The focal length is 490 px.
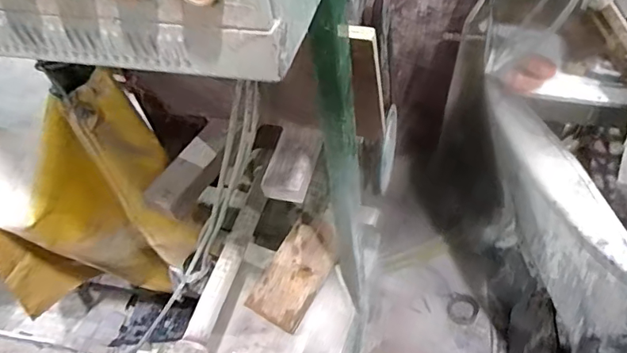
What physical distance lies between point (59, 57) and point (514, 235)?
127.7 centimetres

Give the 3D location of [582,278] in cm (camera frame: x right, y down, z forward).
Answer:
(57.6, 21.9, 98.4)

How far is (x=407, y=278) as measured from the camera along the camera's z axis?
147.3cm

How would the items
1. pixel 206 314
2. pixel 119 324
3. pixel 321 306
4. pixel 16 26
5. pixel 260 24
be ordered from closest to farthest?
pixel 260 24, pixel 16 26, pixel 206 314, pixel 321 306, pixel 119 324

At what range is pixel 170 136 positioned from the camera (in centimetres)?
135.5

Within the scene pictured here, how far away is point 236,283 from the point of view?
42.96 inches

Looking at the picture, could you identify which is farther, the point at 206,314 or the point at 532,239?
the point at 532,239

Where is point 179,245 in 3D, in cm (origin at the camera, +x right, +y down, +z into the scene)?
(-26.1, 14.0, 101.9)

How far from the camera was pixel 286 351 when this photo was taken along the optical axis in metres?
1.001

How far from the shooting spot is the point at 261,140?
1.031 m

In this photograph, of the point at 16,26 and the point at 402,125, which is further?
the point at 402,125

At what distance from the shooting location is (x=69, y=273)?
51.10 inches

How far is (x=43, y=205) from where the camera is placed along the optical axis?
892 millimetres

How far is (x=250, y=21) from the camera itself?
0.374 m

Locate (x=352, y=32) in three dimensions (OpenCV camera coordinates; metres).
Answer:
(0.049, -0.170, 0.599)

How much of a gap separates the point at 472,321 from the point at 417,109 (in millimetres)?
691

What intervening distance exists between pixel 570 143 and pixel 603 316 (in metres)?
0.838

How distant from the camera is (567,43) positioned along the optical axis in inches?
40.44

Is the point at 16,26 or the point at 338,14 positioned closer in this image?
the point at 16,26

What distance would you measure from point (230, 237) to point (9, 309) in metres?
0.994

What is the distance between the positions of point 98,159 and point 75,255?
1.063 feet

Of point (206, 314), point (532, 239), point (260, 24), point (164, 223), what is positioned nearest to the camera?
point (260, 24)

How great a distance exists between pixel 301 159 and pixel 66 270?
2.533ft
